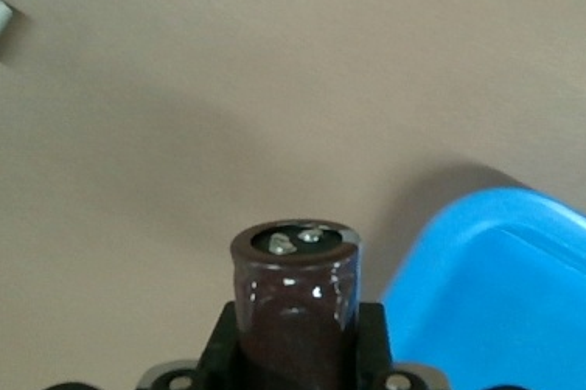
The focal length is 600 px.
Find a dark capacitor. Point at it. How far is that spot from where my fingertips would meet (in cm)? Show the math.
Where the fingertips would meet: pixel (302, 358), depth ~ 16.4 cm
Dark capacitor: pixel (299, 351), depth ~ 12.8 cm
Ahead = object depth - fingertip depth = 12.8 - 16.4 = -3.6 cm
Right of the fingertips ~ 0.1 cm
Down from the fingertips ~ -1.5 cm
Distance = sqrt(ahead**2 + right**2 + down**2) = sqrt((-3.6)**2 + 0.1**2 + (-1.5)**2) = 3.9 cm
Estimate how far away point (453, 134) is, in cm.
25.3
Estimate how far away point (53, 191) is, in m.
0.27
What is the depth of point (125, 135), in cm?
26.6
